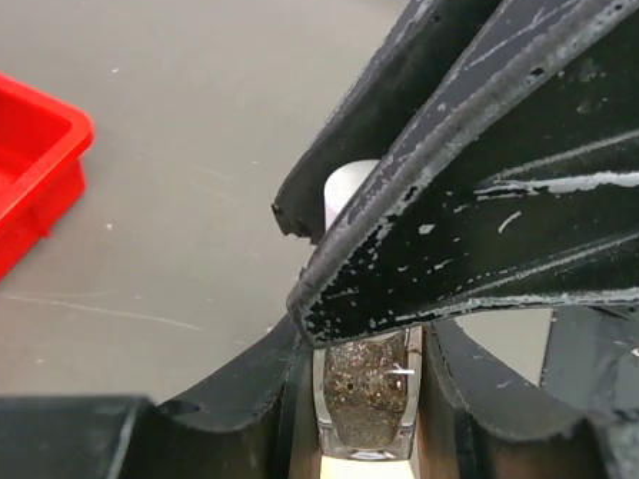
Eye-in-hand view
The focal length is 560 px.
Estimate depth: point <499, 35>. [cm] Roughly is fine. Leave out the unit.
6
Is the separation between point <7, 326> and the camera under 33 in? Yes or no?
yes
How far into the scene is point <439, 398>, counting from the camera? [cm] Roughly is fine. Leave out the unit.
8
